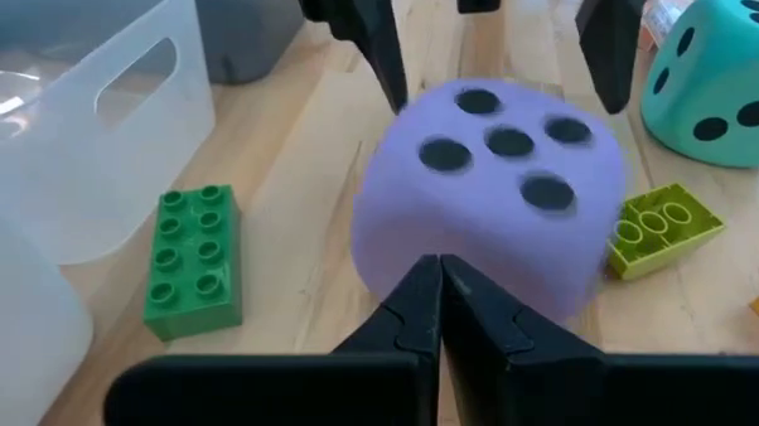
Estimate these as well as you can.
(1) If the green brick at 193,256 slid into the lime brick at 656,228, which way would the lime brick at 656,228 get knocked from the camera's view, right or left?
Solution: right
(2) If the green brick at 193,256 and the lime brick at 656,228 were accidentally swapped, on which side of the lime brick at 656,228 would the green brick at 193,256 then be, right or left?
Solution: right
